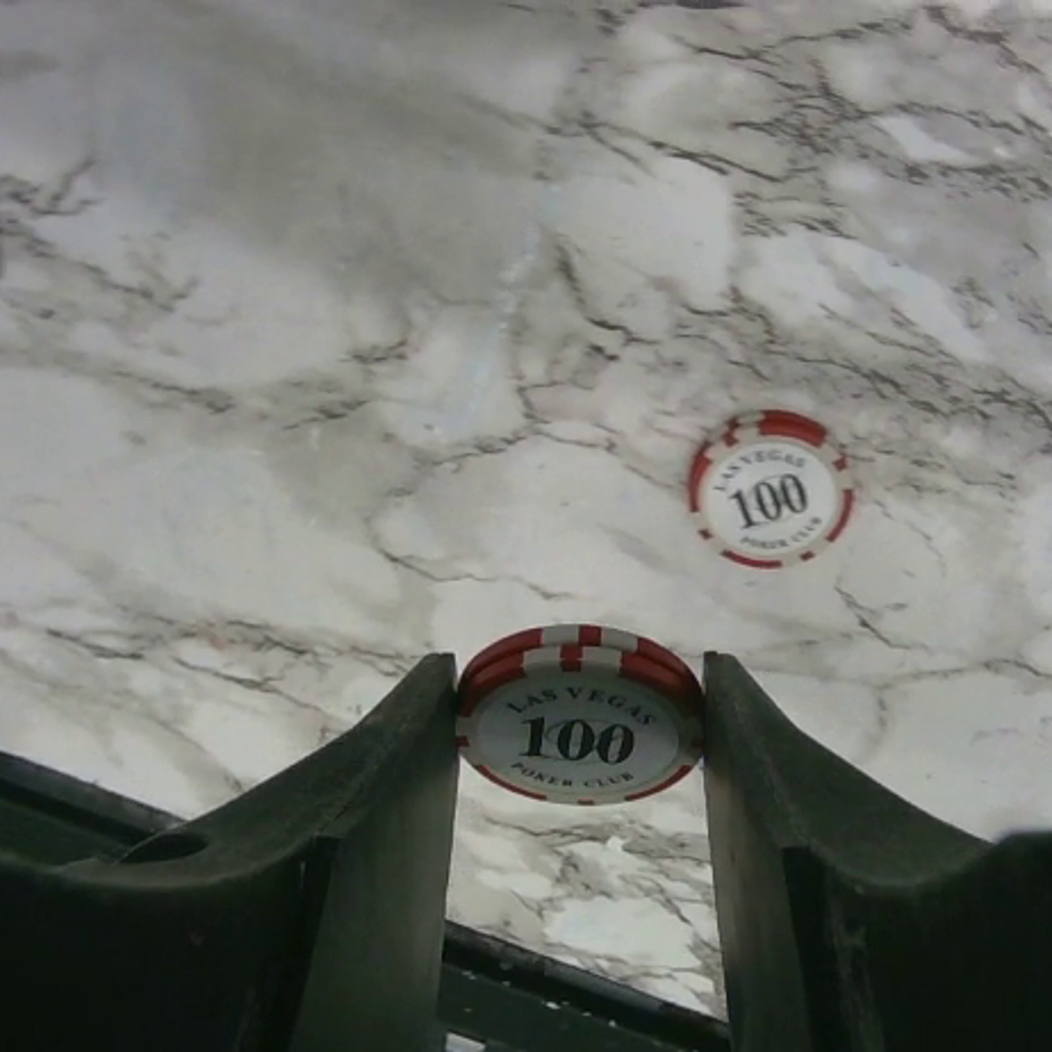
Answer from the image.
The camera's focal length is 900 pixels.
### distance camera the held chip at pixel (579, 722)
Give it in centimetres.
10.8 cm or so.

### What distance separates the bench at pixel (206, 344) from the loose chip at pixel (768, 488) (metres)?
They're about 0.144 m apart.

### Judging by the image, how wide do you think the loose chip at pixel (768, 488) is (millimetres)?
Around 39 mm, I'd say.

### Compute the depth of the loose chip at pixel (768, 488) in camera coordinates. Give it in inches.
I'd say 8.6 in.

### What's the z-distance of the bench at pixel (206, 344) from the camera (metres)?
That's 0.221 m.

